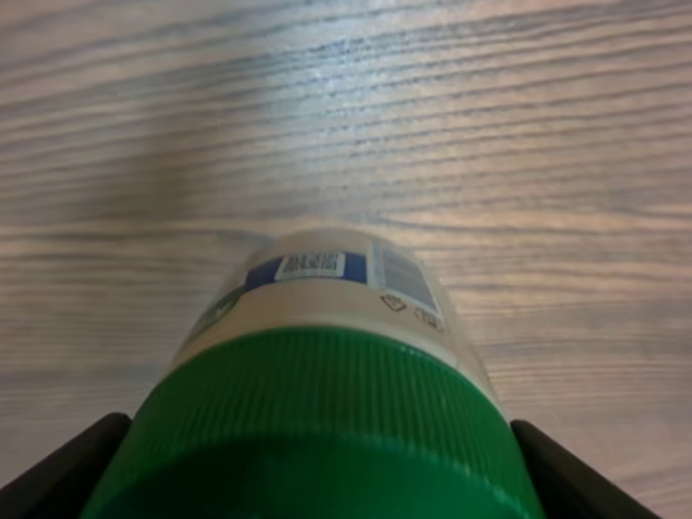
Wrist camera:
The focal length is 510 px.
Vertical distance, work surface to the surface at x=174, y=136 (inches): 0.0
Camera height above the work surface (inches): 9.5
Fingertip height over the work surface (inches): 6.3
